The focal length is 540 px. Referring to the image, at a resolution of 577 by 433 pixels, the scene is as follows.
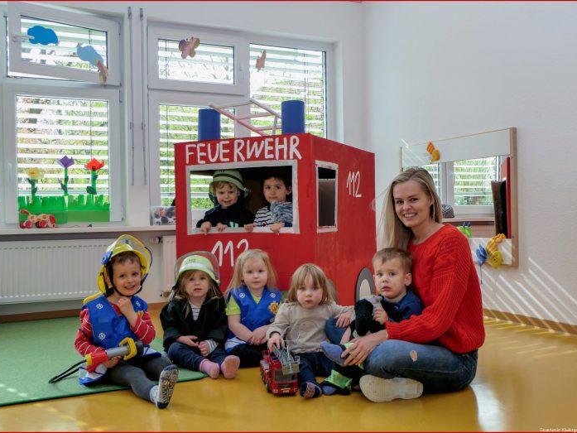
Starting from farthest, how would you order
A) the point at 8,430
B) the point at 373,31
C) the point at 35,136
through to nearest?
the point at 373,31, the point at 35,136, the point at 8,430

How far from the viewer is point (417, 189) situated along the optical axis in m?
2.31

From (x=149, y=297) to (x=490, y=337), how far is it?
2.75 m

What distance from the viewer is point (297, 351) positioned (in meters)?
2.56

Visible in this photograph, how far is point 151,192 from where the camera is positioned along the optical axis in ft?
15.6

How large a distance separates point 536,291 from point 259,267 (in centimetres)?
200

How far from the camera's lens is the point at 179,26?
15.9 ft

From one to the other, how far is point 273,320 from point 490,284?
1983 millimetres

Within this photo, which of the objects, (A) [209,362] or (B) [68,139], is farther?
(B) [68,139]

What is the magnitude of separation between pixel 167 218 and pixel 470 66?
2.77m

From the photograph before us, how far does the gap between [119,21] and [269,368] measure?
3.56 m

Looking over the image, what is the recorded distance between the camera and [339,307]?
2.66m

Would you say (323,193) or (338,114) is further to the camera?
(338,114)

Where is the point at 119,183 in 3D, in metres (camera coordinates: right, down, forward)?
(-1.47, -0.29, 4.71)

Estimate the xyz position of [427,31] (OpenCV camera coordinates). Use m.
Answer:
(1.17, -1.55, 4.54)

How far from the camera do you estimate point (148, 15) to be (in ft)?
15.2

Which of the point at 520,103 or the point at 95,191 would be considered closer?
the point at 520,103

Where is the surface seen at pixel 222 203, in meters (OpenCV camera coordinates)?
(-0.40, -0.08, 3.31)

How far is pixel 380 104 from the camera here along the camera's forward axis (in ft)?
17.0

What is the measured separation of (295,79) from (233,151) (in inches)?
103

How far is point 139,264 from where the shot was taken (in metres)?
2.50

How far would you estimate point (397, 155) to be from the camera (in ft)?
16.1

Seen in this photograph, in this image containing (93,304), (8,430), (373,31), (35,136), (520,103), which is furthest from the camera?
(373,31)
